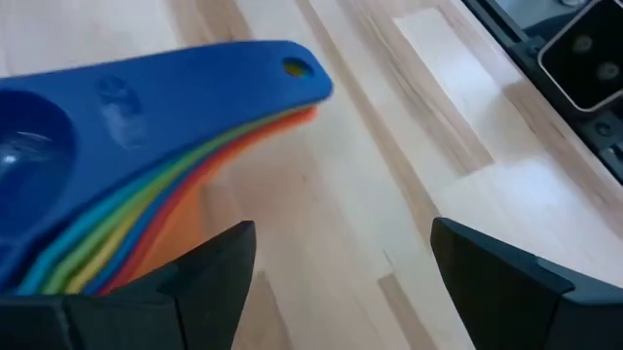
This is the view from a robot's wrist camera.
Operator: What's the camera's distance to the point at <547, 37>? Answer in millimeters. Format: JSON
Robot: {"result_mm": 197}
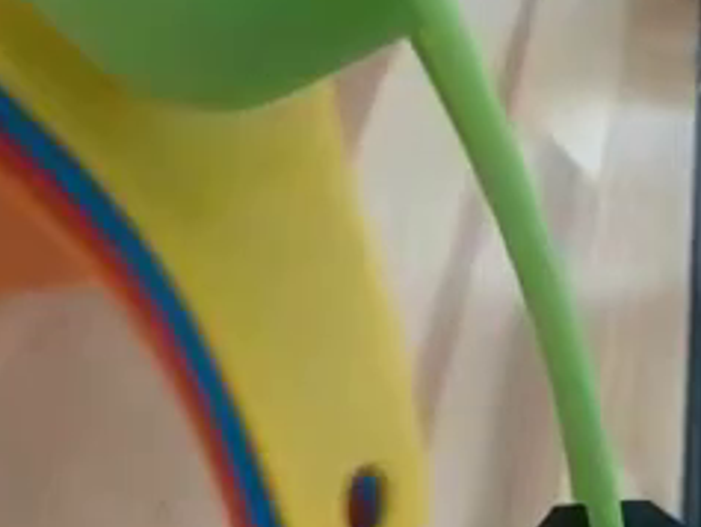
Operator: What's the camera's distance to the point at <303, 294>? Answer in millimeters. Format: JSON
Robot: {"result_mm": 129}
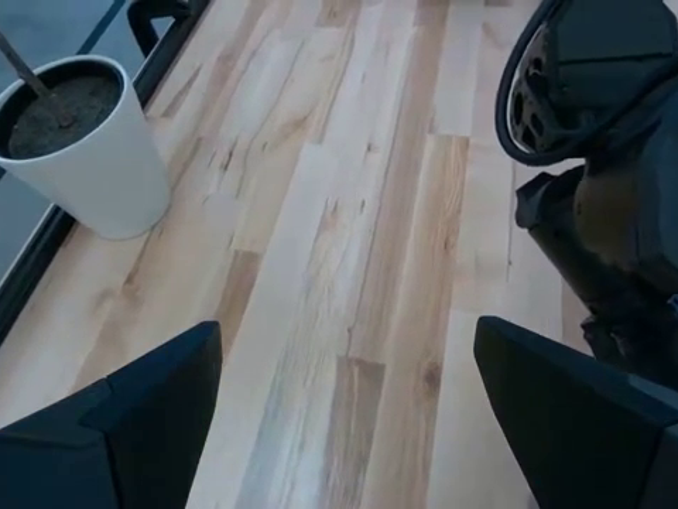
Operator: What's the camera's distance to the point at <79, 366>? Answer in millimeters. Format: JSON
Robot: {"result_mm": 383}
